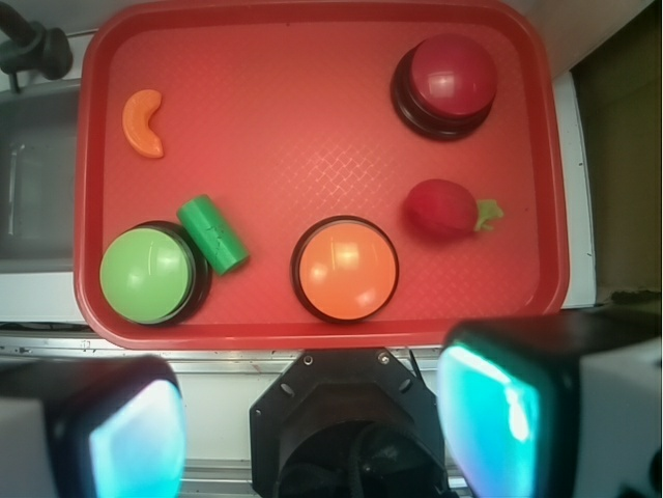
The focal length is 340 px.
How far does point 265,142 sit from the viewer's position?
31.2cm

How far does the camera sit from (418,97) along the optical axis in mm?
287

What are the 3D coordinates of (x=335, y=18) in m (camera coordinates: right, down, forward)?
(0.019, -0.226, 0.316)

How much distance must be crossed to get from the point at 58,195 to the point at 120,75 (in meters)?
0.13

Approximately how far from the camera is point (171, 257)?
25.8 centimetres

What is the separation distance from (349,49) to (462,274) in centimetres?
23.5

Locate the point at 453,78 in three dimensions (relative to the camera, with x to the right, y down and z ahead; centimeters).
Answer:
(11.5, -14.6, 27.6)

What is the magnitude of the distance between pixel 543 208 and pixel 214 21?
1.159 ft

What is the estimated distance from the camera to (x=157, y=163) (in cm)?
30.9

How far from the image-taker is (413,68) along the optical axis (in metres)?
0.28

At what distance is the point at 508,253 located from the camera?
306 mm

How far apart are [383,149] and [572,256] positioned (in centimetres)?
20.5

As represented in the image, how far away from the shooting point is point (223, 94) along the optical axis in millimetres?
313

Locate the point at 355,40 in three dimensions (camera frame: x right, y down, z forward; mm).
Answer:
(39, -203, 317)

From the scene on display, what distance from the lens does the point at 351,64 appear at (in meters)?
0.32

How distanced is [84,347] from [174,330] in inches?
3.85

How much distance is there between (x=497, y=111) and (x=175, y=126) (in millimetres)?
303

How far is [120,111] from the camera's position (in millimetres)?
311
